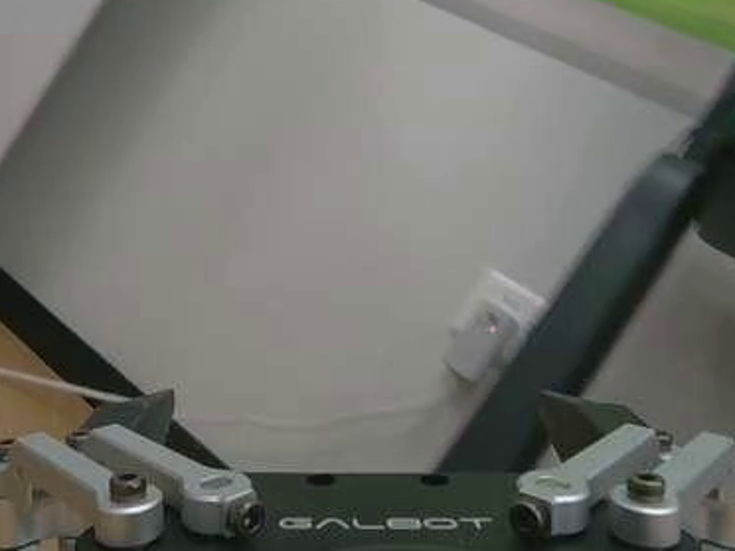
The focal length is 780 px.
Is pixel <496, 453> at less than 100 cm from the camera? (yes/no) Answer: Yes.
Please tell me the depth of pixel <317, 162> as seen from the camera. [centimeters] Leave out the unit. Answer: 99.7
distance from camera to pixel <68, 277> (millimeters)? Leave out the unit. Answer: 1094
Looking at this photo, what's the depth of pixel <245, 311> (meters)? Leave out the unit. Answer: 0.991
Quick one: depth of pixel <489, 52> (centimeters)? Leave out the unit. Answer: 94.7
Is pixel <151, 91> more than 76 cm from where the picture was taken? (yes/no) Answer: Yes.
